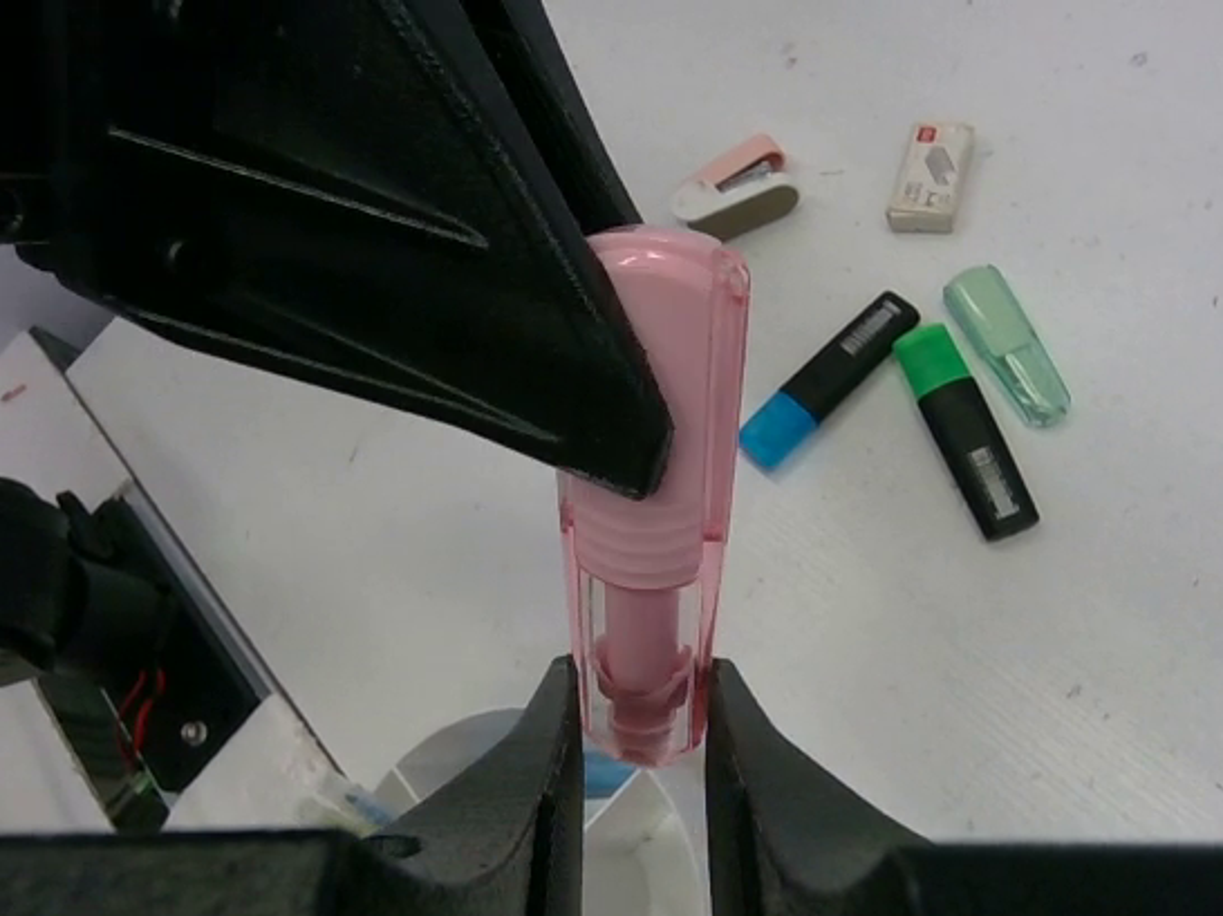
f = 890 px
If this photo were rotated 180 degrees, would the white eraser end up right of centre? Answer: no
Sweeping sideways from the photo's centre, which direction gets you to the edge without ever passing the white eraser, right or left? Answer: left
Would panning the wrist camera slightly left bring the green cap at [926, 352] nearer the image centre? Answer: no
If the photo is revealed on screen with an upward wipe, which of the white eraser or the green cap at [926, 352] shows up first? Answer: the green cap
